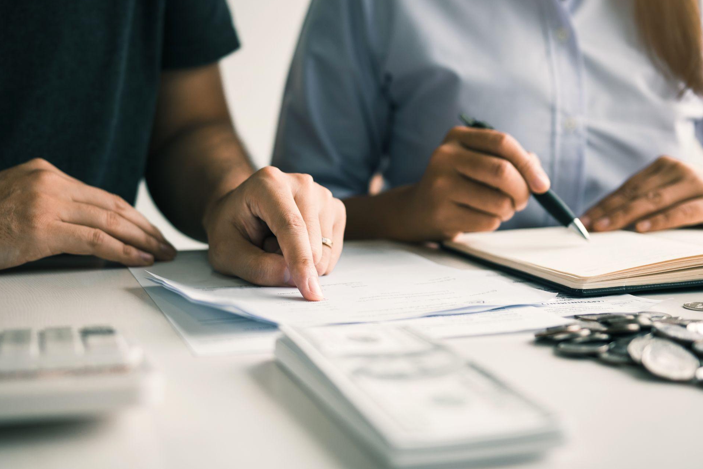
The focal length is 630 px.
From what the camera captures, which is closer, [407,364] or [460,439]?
[460,439]

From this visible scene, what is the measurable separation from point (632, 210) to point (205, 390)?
700mm

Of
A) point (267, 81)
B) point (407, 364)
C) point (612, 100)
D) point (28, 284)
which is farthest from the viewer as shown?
point (267, 81)

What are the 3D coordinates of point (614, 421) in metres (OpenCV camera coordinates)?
(0.14, 0.10, 0.35)

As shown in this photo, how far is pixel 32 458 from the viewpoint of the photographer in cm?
29

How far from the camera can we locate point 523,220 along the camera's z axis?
3.65 feet

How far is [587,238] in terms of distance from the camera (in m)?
0.80

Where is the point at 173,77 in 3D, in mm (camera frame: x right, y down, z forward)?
(-305, -269, 1082)

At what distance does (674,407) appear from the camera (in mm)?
365

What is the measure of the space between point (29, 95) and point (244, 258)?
54 cm

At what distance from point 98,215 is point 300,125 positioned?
54 cm

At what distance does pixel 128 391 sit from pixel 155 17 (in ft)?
2.80

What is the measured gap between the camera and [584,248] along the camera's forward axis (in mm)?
751

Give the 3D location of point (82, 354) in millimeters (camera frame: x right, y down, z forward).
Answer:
(-138, 61, 325)

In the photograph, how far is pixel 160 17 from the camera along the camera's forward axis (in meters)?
1.01

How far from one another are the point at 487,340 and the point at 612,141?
769 millimetres

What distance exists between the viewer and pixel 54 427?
1.06 ft

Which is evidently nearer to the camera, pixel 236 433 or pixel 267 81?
pixel 236 433

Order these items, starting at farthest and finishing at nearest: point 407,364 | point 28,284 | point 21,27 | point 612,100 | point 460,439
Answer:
1. point 612,100
2. point 21,27
3. point 28,284
4. point 407,364
5. point 460,439

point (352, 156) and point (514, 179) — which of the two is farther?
point (352, 156)

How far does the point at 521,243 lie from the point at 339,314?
373 mm

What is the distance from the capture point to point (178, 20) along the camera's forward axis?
3.41 ft

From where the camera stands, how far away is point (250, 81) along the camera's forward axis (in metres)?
2.43
